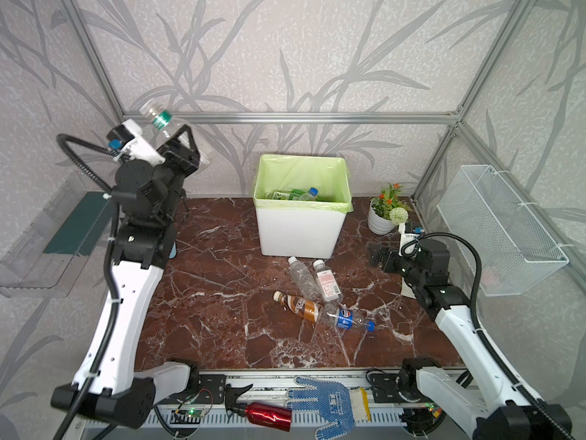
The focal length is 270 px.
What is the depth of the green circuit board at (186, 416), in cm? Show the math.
Opposite edges: (170, 416), (202, 416)
Actual span ≈ 8.4 cm
Span in pixels = 202 − 170 = 32 px
Depth = focal length × actual span ÷ span in pixels = 270 × 8.4 ÷ 32 = 70.9 cm
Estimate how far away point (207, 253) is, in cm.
105.3
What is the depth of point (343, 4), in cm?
74.2
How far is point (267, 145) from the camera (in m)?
1.081
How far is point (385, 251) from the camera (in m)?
0.728
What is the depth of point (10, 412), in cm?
57.8
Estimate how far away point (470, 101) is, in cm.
91.4
